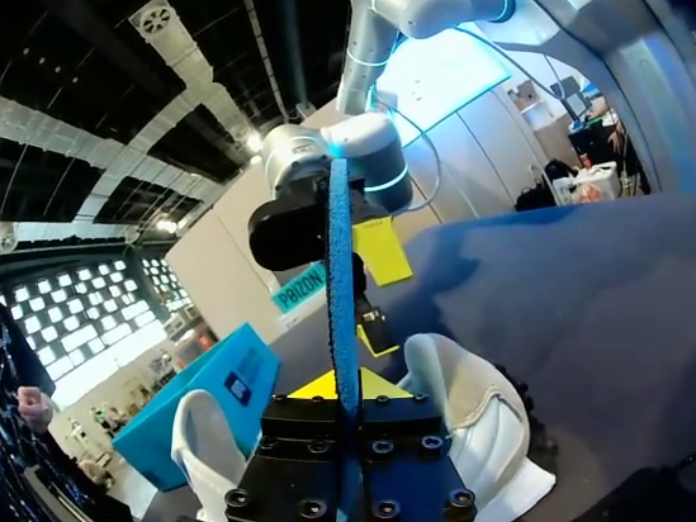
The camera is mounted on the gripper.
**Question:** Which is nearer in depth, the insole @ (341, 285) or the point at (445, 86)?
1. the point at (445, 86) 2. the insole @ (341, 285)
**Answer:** 2.

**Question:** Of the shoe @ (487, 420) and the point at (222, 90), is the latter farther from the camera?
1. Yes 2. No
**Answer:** 1.

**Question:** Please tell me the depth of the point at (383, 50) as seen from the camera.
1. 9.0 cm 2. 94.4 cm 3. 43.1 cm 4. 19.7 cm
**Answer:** 3.

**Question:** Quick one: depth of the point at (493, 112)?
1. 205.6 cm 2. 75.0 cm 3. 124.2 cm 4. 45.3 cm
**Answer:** 1.

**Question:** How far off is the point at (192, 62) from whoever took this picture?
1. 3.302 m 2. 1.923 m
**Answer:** 1.

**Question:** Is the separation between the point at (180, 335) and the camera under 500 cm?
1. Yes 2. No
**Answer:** 1.

